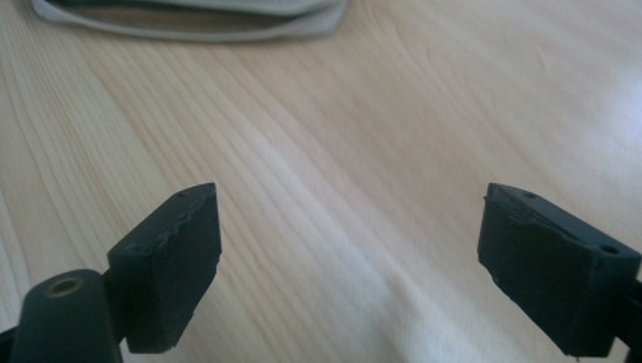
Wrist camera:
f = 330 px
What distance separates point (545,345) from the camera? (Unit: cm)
13.4cm.
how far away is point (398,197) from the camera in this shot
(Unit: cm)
16.3cm.
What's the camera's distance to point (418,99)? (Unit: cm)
19.4cm.
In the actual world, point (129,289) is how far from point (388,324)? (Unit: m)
0.105m.
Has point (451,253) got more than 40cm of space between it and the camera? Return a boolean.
False
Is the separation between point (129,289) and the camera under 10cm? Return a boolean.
True
